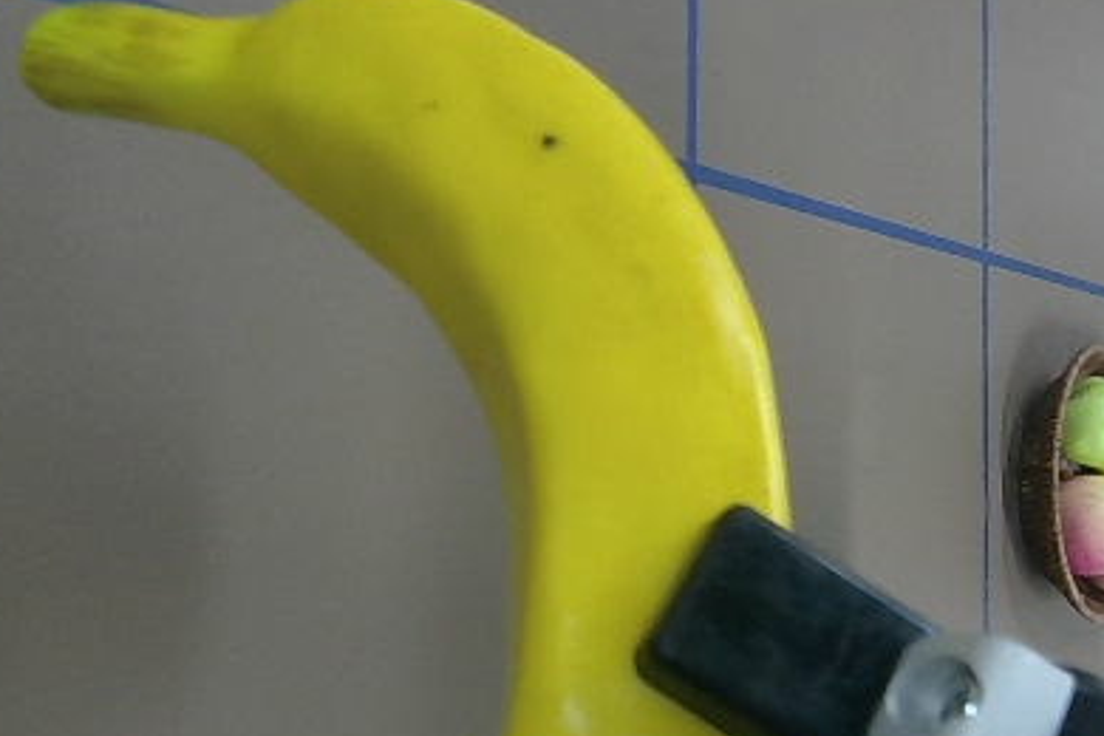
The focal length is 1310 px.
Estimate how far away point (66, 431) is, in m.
0.417
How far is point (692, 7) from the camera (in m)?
0.690
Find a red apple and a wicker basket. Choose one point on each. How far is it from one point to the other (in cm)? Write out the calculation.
Red apple: pixel (1096, 508), depth ≈ 102.5 cm
Wicker basket: pixel (1040, 460), depth ≈ 103.7 cm
Difference in the image plane ≈ 5.5 cm
Depth difference = 103.7 - 102.5 = 1.2 cm
Distance = √(difference in the image plane² + depth difference²) = √(5.5² + 1.2²) = 5.6 cm
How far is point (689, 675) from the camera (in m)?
0.142
